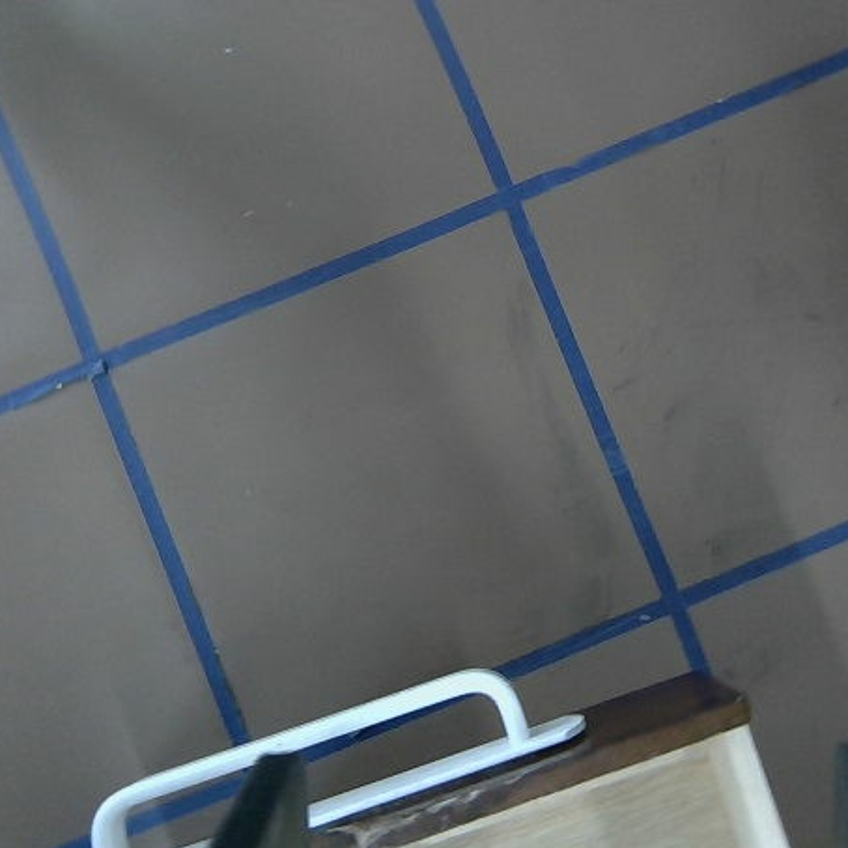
Say the move that gets the fingers lined up with the handle seen at (111, 841).
155 mm to the left and 100 mm down
